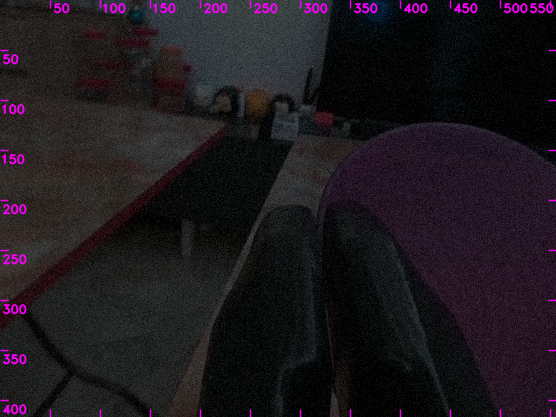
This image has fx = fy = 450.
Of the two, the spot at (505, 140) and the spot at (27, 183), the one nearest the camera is the spot at (505, 140).
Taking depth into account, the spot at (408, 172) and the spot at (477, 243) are 1.2 inches apart.
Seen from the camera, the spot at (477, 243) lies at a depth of 5.2 inches.
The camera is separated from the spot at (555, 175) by 4.4 inches.
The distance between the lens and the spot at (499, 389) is 4.6 inches.
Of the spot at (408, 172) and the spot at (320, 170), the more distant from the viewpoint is the spot at (320, 170).
